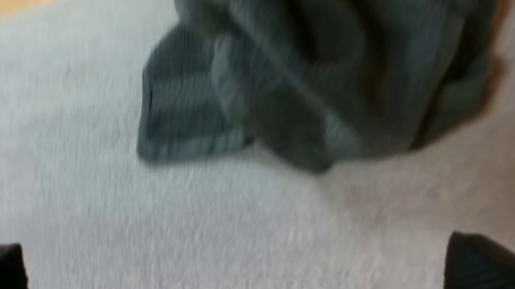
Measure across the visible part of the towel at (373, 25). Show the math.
Physical size ~ 20.8 cm
Edges: (178, 14), (491, 32)
Size in the image = sqrt((491 - 178)**2 + (32 - 14)**2) = 314 px
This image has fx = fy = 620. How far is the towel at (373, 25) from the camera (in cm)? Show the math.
Distance from the camera = focal length * physical size / size in the image = 620 * 20.8 / 314 = 41.1 cm
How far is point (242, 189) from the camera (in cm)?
45.1
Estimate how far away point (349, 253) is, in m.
0.390
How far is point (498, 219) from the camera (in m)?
0.354
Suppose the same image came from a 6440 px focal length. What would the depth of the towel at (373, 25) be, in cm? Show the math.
Distance from the camera = focal length * physical size / size in the image = 6440 * 20.8 / 314 = 426.6 cm
